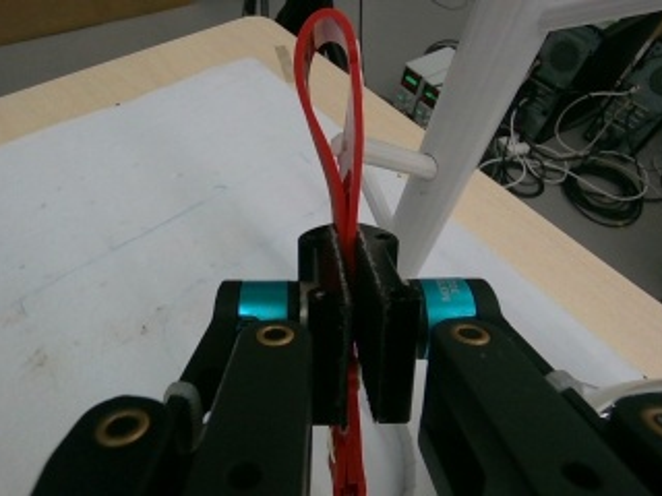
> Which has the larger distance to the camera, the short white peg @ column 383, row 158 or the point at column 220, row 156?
the point at column 220, row 156
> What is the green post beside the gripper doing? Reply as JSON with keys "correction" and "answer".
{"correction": "The post is white, not green.", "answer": "It rises at a slant, with a short peg sticking out of its side."}
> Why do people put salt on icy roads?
To help melt the ice
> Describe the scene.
A black gripper with blue-green metallic parts pinches a looped red band above a table with a white covering. A white frame with a peg stands just behind it. Electronic equipment and tangled cables are in the background on the right.
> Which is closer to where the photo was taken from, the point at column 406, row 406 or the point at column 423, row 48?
the point at column 406, row 406
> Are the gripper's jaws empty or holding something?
The jaws are closed around something and holding it.
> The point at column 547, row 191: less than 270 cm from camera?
yes
